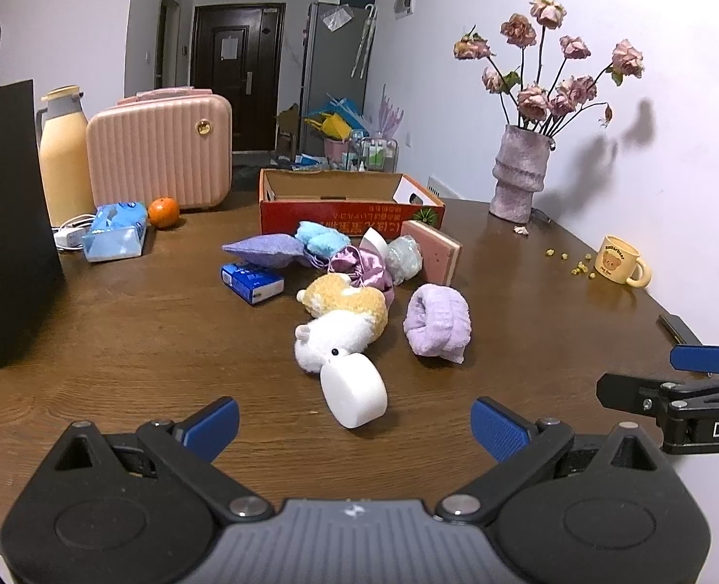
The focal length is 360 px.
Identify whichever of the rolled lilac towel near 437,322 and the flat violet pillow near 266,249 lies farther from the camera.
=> flat violet pillow
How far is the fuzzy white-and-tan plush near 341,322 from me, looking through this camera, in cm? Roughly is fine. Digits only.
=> 36
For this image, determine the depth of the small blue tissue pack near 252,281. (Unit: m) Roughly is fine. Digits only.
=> 0.44
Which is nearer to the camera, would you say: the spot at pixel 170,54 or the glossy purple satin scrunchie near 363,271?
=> glossy purple satin scrunchie near 363,271
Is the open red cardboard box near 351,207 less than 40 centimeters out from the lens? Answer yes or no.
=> no
